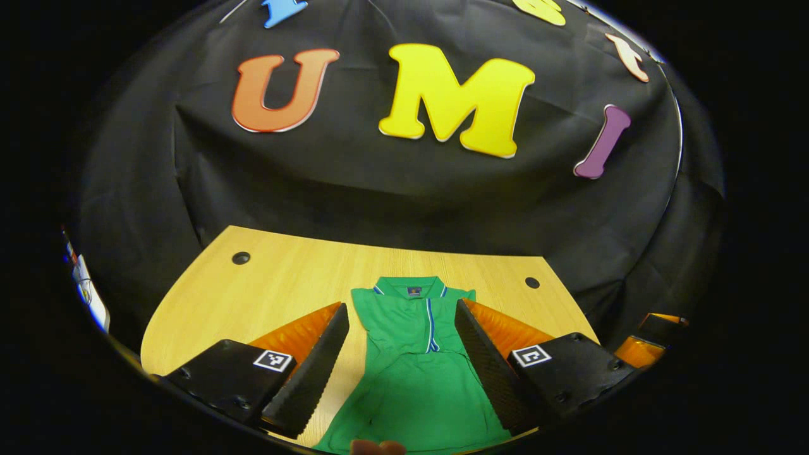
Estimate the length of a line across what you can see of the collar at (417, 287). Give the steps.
Actual size ≈ 16.2 cm
Endpoints: (373, 288), (446, 287)
Apparent size = sqrt((446 - 373)^2 + (288 - 287)^2) = 73 px
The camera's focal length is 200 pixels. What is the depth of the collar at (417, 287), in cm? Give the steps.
Distance from the camera = focal length * actual size / apparent size = 200 * 16.2 / 73 = 44.4 cm
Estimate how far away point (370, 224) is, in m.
0.491
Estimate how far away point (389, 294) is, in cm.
41.0
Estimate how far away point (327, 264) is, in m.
0.459
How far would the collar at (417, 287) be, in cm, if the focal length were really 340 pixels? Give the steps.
Distance from the camera = focal length * actual size / apparent size = 340 * 16.2 / 73 = 75.5 cm
